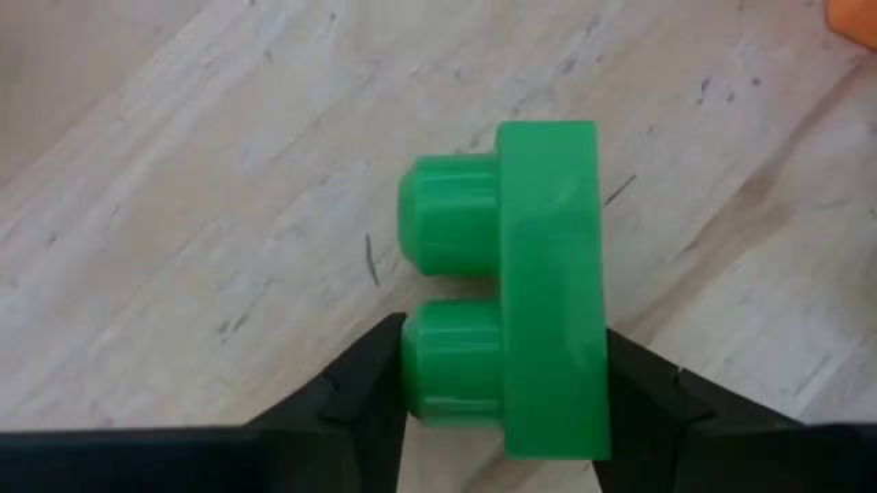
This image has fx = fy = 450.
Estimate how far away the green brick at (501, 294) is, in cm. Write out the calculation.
Real span: about 6.2 cm
Opposite edges: (496, 144), (508, 455)
Apparent span = sqrt((508 - 496)^2 + (455 - 144)^2) = 311 px
Distance = focal length * real span / apparent span = 450 * 6.2 / 311 = 9.0 cm
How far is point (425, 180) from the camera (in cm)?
9.4
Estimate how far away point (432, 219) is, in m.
0.093
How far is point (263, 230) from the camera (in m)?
0.118
